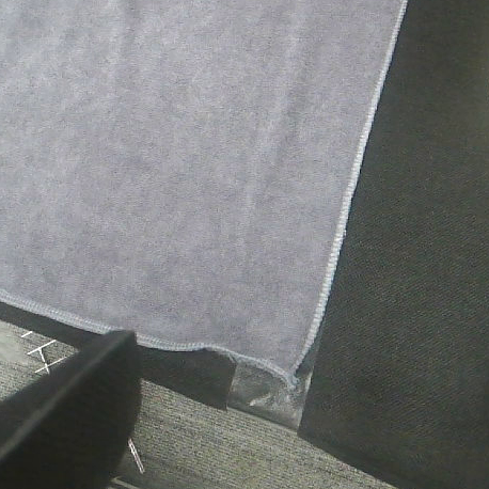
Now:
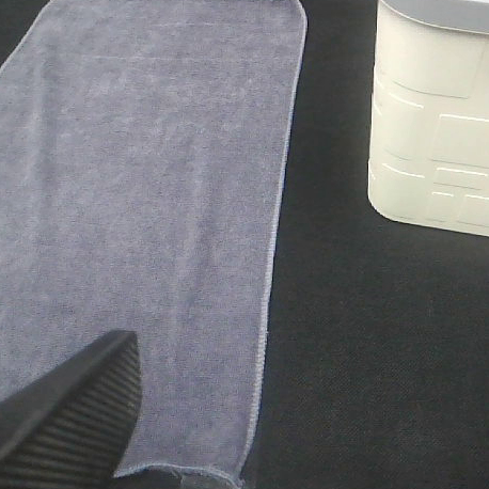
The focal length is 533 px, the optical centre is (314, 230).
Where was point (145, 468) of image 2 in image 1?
[204, 348]
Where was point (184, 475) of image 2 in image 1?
[240, 362]
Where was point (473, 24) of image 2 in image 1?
out of view
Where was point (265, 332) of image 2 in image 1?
[342, 230]
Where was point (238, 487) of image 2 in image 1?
[292, 384]
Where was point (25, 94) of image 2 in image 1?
out of view
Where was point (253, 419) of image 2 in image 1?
[316, 320]
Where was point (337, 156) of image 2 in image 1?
[463, 30]
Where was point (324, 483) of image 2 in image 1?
[378, 399]
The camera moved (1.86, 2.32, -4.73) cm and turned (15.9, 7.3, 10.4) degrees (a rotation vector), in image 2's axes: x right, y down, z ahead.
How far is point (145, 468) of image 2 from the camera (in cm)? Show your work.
Match in image 1: (204, 348)
Lens distortion: small
Corrected for the turn = (204, 348) rotated by (-15.9, -7.3, -10.4) degrees = (155, 554)
Disparity in y = 554 - 468 = 86 px
Pixels from centre = 554 - 230 = 324 px
Depth = (focal length · move down - pixels from centre · move ahead) / disparity = (533 · 2.32 - 324 · (-4.73)) / 86 = (1236.56 - (-1532.52)) / 86 = 2769.08 / 86 = 32.2 cm
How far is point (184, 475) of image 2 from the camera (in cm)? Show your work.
Match in image 1: (240, 362)
Lens distortion: small
Corrected for the turn = (240, 362) rotated by (-15.9, -7.3, -10.4) degrees = (199, 561)
Disparity in y = 561 - 475 = 86 px
Pixels from centre = 561 - 230 = 331 px
Depth = (focal length · move down - pixels from centre · move ahead) / disparity = (533 · 2.32 - 331 · (-4.73)) / 86 = (1236.56 - (-1565.63)) / 86 = 2802.19 / 86 = 32.6 cm
